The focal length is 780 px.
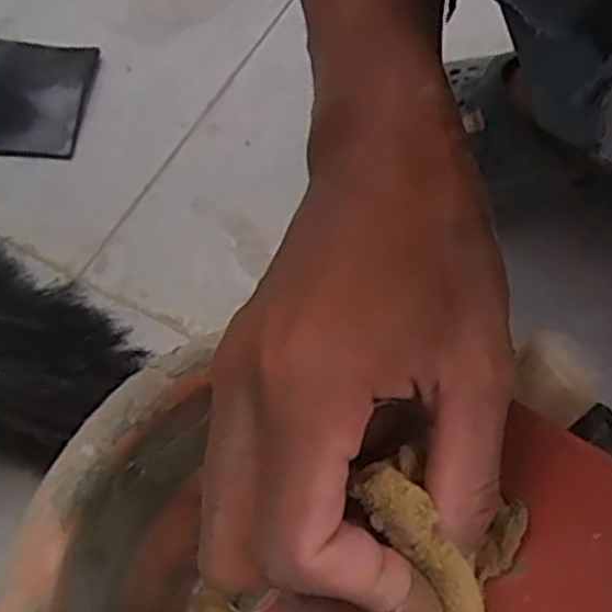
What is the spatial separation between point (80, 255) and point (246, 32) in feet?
0.711

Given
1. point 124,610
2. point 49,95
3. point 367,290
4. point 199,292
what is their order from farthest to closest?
1. point 49,95
2. point 199,292
3. point 124,610
4. point 367,290

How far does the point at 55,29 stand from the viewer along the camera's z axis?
60.3cm

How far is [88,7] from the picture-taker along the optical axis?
0.618 meters

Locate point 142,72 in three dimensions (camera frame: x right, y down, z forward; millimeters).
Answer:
(-121, -173, 592)

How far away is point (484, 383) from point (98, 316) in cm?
34.8

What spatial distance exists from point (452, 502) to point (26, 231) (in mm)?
413

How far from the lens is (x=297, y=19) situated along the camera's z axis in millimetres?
604

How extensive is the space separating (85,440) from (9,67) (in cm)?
37.6

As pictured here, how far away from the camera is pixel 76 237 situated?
1.757ft

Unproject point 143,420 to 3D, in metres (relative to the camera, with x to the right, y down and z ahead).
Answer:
(-0.065, 0.046, 0.317)

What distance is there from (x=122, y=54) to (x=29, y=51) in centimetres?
6.6

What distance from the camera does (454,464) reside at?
206 mm

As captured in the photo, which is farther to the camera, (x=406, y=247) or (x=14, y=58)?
(x=14, y=58)

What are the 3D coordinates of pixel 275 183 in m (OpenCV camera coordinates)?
(-0.020, -0.083, 0.533)

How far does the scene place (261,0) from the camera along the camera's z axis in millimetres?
615

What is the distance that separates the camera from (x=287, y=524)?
7.12 inches

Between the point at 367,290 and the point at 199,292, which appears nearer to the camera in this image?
the point at 367,290

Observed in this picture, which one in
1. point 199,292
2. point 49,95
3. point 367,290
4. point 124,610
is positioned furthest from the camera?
point 49,95

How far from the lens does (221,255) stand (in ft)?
1.701

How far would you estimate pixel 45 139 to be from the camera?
557mm
